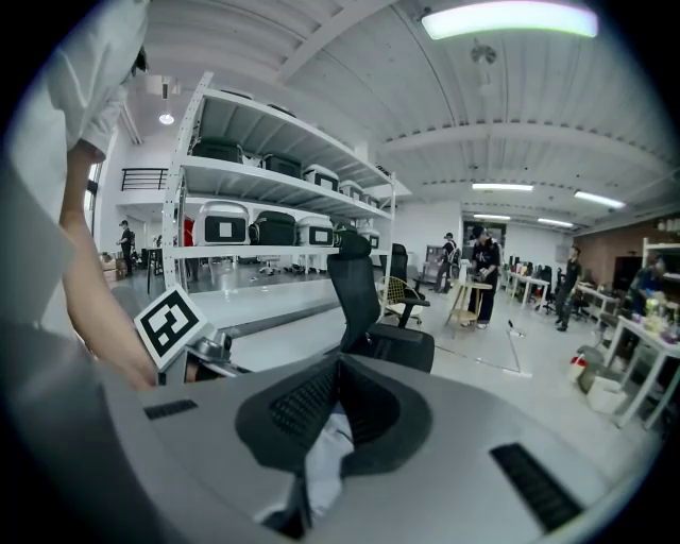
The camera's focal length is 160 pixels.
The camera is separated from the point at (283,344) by 131.8 centimetres.
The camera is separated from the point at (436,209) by 433.3 centimetres.
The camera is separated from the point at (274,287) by 134.9 centimetres.
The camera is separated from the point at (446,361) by 133.3 centimetres.
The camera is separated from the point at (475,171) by 240.5 centimetres.
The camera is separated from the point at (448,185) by 327.2 centimetres.
